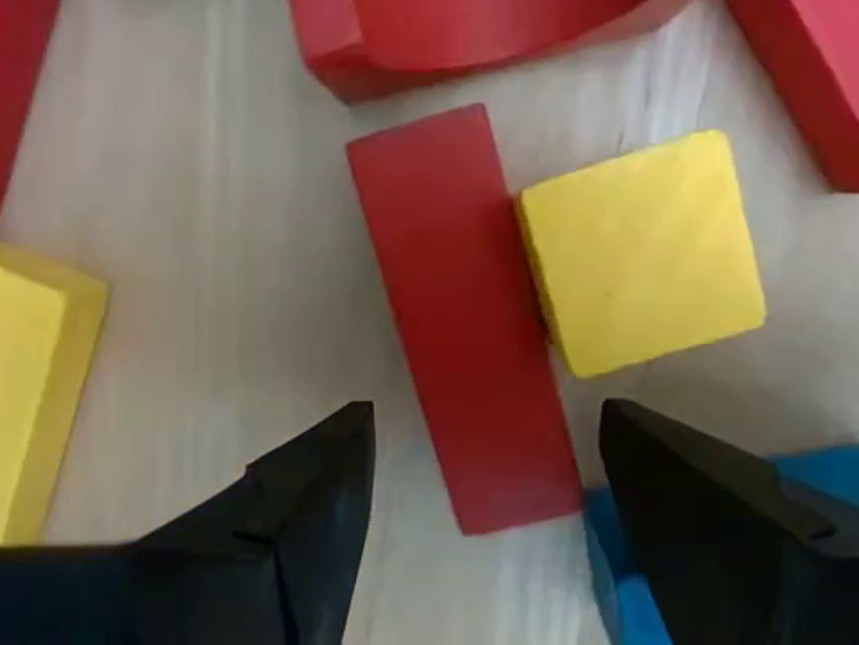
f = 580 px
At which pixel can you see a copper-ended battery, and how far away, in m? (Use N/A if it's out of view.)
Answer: N/A
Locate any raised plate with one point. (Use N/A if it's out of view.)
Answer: N/A
please estimate depth for the red block at [457, 323]
[m] Roughly is fine. (Use N/A if it's out of view.)
Answer: 0.11 metres
Where in the image do you see a yellow block, and how far from the camera (in m)? (Use N/A if it's out of view.)
Answer: [641, 251], 0.08 metres
